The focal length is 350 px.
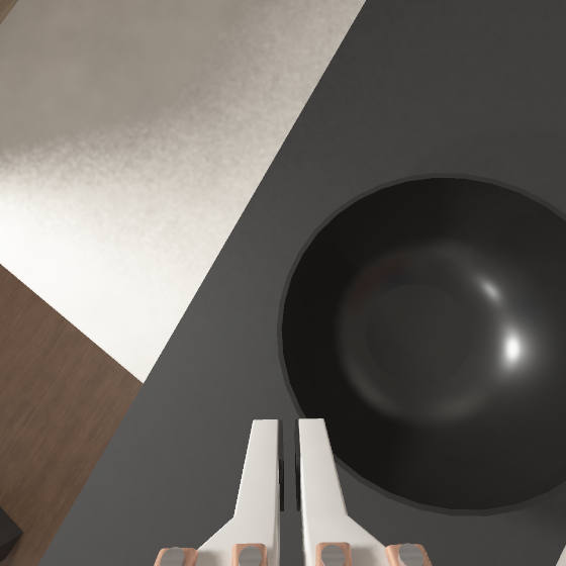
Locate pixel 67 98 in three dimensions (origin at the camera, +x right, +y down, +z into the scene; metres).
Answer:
(-0.220, -0.188, 0.358)

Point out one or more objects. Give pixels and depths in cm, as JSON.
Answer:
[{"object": "bowl", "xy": [435, 342], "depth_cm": 25.9}]

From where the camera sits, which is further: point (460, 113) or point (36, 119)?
point (36, 119)

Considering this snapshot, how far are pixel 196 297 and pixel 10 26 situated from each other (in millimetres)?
383

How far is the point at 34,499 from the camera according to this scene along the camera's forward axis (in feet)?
3.87

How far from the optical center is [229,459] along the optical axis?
0.27 metres

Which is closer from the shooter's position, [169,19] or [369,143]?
[369,143]

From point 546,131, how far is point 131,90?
0.37 metres

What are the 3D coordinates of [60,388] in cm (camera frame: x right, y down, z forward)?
(-78.0, 37.0, 122.9)

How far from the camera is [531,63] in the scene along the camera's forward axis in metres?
0.28

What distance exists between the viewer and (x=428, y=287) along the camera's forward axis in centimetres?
26.6

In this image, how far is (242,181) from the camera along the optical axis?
311 mm

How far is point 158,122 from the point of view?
33.5 centimetres

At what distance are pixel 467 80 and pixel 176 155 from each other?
259 mm

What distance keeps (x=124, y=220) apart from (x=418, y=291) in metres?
0.26

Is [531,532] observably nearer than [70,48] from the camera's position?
Yes

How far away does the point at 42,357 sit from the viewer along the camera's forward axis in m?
1.26

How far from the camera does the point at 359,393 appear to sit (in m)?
0.25
